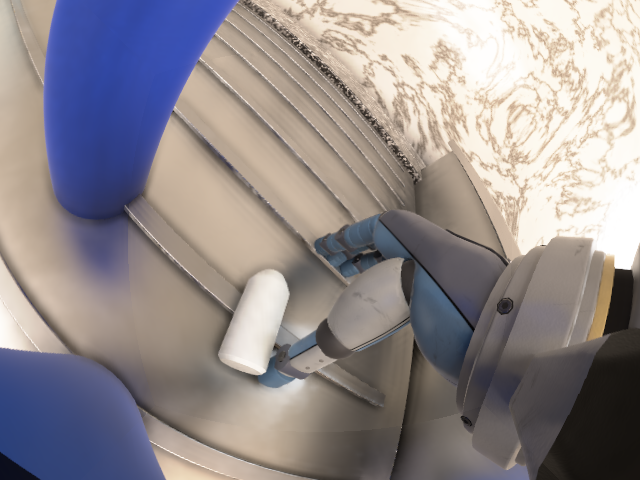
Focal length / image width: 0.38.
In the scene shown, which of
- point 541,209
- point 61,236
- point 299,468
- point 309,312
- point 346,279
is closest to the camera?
point 61,236

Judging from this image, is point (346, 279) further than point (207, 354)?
Yes

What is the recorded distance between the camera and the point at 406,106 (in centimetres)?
63.7

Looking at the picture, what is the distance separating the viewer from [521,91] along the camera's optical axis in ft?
1.519

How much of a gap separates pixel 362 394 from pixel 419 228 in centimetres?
13.2

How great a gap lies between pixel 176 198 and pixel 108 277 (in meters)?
0.060

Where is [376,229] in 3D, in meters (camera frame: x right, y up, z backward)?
(0.026, 0.005, -0.111)

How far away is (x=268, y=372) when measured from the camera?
0.105m

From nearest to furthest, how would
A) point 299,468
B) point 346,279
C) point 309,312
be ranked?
point 299,468 < point 309,312 < point 346,279

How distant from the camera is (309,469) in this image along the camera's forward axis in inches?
3.97

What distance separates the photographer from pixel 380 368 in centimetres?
18.5

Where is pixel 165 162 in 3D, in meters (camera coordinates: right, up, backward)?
(-0.095, 0.048, -0.125)

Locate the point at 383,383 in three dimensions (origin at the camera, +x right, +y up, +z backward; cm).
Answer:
(5.4, -12.3, -18.0)

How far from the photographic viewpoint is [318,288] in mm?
176

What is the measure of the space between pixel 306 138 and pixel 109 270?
23.4 centimetres

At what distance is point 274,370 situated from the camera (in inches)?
4.05

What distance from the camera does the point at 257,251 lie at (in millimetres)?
151

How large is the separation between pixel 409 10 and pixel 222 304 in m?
0.815

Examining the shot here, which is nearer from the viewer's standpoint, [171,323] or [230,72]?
[171,323]

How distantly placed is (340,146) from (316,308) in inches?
9.26

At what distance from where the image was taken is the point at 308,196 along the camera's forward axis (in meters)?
0.215

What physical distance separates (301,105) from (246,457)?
0.358m
